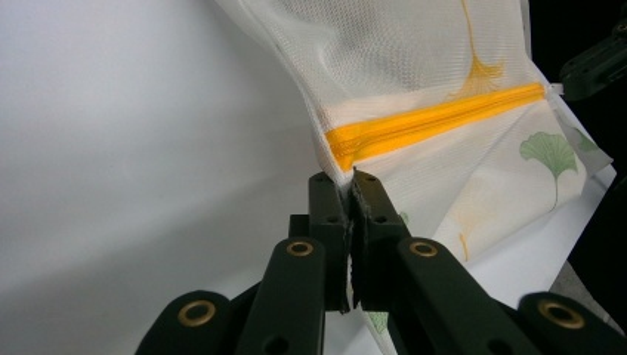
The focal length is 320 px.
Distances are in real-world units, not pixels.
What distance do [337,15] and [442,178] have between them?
0.316 ft

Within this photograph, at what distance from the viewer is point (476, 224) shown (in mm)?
175

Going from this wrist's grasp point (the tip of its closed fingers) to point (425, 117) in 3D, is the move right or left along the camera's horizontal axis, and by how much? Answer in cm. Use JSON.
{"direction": "right", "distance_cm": 4.5}

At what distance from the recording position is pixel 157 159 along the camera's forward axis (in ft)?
0.420

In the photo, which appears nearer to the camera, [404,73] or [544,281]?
[404,73]

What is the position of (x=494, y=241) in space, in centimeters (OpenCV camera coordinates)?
(10.4, 3.7, 18.3)

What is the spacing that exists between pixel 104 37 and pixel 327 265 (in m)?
0.140

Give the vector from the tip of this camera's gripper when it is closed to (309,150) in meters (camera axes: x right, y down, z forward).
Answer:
(-0.012, -0.022, 0.053)

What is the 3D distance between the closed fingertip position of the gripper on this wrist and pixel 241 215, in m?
0.046

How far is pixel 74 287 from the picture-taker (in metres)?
0.099

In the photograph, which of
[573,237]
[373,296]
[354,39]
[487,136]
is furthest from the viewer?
[573,237]

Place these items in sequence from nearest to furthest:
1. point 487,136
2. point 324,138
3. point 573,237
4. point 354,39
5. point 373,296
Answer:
point 373,296 → point 324,138 → point 354,39 → point 487,136 → point 573,237

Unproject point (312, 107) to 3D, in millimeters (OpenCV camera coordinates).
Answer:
(0, -25, 116)

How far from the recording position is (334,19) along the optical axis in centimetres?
15.3

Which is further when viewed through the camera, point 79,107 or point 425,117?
point 425,117

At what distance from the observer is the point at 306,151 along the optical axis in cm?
16.6

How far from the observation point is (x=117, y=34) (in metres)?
0.143

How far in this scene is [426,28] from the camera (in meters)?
0.177

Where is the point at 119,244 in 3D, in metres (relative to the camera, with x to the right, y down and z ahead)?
(-0.067, 0.023, 0.109)

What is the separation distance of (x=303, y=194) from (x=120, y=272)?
8.0cm

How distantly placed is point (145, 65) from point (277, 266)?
4.87 inches

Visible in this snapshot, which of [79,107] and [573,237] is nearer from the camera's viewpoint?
[79,107]

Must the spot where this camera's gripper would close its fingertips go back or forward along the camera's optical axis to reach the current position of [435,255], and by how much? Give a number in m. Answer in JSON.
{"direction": "back", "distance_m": 0.044}

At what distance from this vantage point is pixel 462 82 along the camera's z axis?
18.5 cm

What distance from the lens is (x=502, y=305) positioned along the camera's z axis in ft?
0.198

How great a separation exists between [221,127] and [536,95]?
21.2 centimetres

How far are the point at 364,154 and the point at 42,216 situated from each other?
0.113 metres
